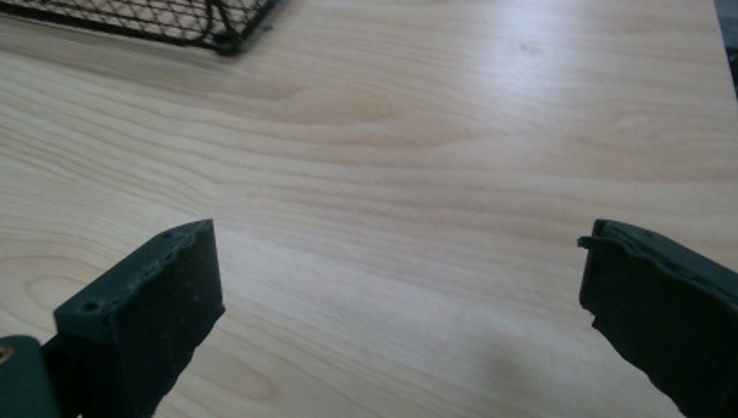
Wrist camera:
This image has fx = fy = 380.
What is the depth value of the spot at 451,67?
Somewhere near 19.6 centimetres.

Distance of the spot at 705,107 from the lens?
Its depth is about 17.4 centimetres.

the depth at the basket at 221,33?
20.6 centimetres from the camera.

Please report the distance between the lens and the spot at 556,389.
It's about 11.5 centimetres away.

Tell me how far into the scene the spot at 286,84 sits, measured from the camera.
Around 19.4 centimetres.

